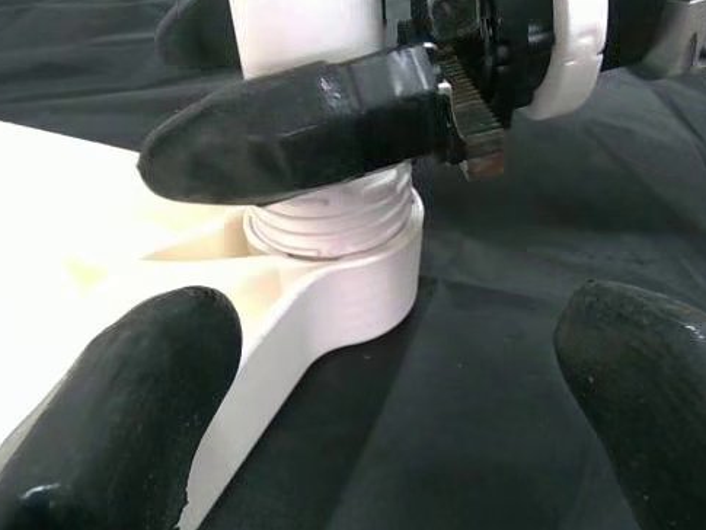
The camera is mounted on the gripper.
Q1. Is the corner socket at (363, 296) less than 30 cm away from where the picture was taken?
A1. yes

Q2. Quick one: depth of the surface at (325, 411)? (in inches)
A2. Around 6.8 in.

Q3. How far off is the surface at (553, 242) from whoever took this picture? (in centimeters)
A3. That's 22.6 cm.

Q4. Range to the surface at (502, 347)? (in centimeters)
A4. Around 18.7 cm.

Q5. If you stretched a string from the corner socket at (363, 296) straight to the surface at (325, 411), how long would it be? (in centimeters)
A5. That's roughly 3.6 cm.

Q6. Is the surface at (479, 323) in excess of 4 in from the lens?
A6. yes

